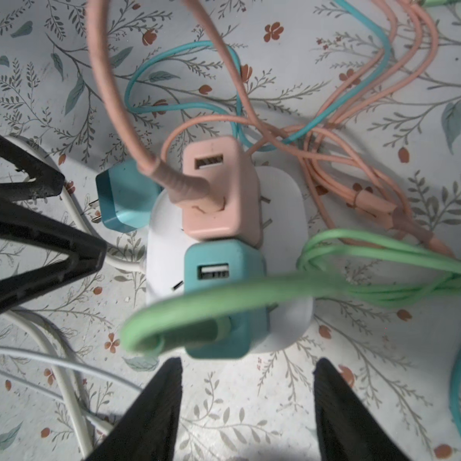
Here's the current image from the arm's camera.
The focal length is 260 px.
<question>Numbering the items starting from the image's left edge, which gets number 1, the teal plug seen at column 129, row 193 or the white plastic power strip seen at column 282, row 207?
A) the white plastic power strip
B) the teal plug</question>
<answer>B</answer>
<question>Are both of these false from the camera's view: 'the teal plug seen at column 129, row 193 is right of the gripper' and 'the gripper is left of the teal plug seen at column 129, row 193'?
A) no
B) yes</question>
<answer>B</answer>
